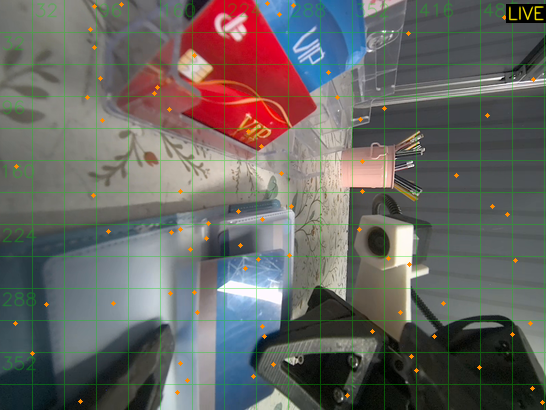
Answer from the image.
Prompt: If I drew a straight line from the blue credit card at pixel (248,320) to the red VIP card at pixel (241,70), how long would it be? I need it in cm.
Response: Roughly 11.0 cm

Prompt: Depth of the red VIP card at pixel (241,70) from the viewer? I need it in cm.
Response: Roughly 8.8 cm

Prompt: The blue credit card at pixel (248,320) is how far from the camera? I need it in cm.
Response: Roughly 12.2 cm

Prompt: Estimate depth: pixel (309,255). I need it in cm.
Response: Roughly 31.5 cm

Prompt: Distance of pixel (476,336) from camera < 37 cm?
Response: Yes

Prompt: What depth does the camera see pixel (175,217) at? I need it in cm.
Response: Roughly 10.2 cm

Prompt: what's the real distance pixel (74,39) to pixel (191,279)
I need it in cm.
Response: Roughly 8.5 cm

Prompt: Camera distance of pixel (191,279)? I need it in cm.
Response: Roughly 10.2 cm

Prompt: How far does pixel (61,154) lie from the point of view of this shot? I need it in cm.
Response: Roughly 7.1 cm

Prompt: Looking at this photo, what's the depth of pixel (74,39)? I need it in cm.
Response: Roughly 7.2 cm

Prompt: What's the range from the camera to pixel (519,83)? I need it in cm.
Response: Roughly 58.1 cm

